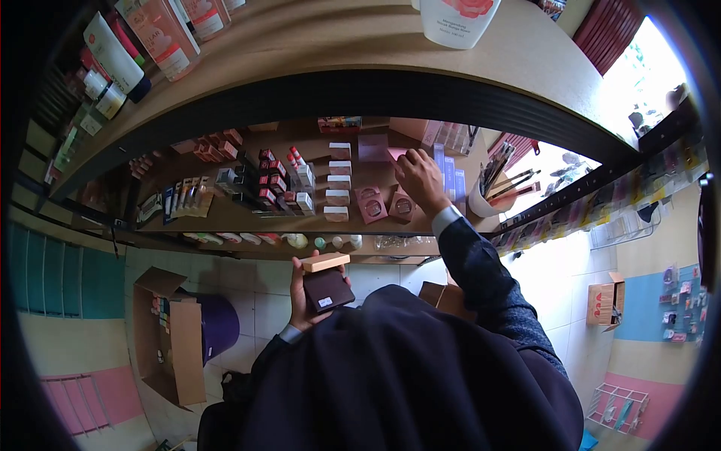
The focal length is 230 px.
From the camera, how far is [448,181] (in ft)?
1.71

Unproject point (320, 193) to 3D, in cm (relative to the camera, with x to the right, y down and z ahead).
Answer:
(-9.7, -9.4, 53.1)

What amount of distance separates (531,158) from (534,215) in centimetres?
79.5

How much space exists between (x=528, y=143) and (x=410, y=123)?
0.81 m

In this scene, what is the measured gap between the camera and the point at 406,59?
10.0 cm

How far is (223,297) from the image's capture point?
4.383ft

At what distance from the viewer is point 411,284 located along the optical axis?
130.4 cm

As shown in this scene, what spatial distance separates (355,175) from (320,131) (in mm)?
161

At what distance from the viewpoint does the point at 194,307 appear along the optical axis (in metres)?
0.76

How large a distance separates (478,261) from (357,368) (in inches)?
9.97

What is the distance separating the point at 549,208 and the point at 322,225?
473mm

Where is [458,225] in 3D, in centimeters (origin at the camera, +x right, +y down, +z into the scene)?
(16.8, -1.3, 38.1)

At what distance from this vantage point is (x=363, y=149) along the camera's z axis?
538 millimetres

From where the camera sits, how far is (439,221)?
0.40 meters

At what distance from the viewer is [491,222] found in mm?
500

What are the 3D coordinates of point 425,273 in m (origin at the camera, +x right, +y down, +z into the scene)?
(0.361, 0.227, 1.273)

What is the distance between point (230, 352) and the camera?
1.23m
